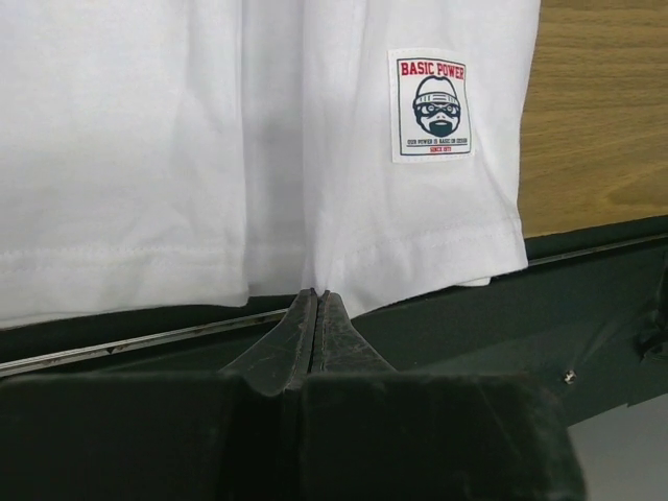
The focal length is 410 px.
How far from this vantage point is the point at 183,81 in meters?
0.135

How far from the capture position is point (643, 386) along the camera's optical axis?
0.299 m

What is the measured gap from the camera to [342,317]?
11.3cm

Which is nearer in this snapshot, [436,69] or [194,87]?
[194,87]

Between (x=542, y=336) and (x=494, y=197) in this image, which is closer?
(x=494, y=197)

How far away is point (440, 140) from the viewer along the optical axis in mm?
169

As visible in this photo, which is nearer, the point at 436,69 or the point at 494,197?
the point at 436,69

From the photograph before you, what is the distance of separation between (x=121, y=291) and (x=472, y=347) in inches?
6.82

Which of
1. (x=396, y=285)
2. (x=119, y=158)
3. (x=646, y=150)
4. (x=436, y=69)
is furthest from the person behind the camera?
(x=646, y=150)

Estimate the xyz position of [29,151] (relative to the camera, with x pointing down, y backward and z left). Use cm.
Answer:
(-3.2, -12.5, 9.5)

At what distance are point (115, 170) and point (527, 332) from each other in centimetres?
22.2

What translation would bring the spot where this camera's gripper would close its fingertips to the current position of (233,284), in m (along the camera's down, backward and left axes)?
(-0.005, -0.009, 0.034)

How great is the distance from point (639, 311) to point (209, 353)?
277 millimetres

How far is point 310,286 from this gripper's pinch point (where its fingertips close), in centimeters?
1.0

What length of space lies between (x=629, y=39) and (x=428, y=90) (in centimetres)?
12.1

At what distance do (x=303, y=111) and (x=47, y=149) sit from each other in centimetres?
8.4

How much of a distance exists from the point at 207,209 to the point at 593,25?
0.637 feet

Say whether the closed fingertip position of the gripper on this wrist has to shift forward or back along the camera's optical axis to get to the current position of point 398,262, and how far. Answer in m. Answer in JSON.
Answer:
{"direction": "forward", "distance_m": 0.029}

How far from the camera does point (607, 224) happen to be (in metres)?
0.236

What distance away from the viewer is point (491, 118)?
0.581ft

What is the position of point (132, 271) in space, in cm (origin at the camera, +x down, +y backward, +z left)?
(0.6, -14.5, 7.3)

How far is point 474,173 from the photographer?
18.0 centimetres

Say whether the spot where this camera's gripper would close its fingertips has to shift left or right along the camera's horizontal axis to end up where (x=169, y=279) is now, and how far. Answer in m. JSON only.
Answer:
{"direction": "left", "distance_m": 0.056}

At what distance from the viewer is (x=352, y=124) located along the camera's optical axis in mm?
152

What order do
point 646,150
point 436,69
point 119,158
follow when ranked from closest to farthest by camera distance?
point 119,158, point 436,69, point 646,150

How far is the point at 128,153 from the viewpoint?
136mm

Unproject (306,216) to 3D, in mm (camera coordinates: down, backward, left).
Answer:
(-15, -157, 12)
